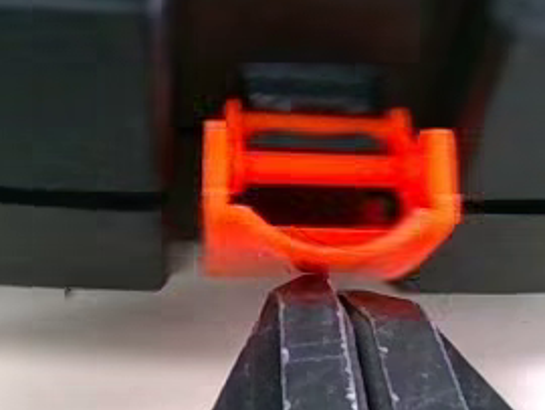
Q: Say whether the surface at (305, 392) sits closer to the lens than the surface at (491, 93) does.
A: yes
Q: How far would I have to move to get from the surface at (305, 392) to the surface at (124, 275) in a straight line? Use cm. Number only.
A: 5.5
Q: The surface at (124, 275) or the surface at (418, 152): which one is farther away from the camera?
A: surface at (124, 275)
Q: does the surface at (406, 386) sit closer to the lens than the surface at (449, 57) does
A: yes
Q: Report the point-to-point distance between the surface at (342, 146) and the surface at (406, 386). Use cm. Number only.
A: 3.0
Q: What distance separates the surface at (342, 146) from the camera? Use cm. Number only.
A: 8.9
